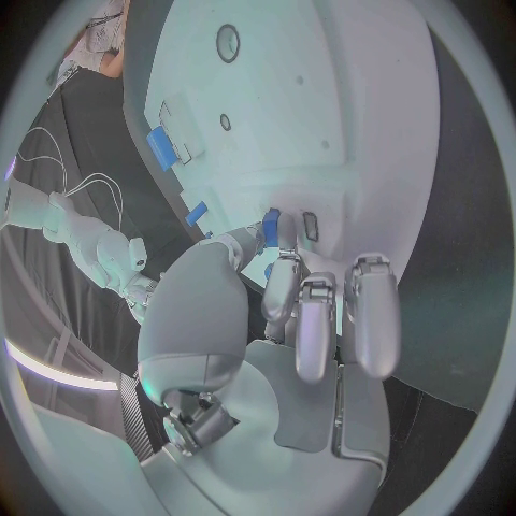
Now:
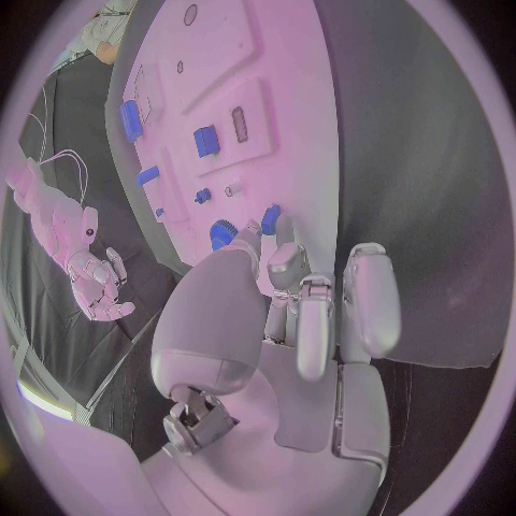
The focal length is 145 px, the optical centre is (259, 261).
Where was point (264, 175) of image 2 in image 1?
[328, 264]
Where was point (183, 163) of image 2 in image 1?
[236, 211]
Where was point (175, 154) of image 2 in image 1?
[226, 199]
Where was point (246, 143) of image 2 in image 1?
[316, 243]
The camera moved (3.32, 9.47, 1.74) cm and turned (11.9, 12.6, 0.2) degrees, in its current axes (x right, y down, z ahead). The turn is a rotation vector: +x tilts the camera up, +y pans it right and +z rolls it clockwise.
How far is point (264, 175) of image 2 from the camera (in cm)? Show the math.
In image 1: (328, 264)
Lens distortion: too large to triangulate
Estimated depth ≈ 12.6 cm
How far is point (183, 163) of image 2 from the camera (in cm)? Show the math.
In image 1: (236, 211)
Lens distortion: too large to triangulate
Estimated depth ≈ 17.0 cm
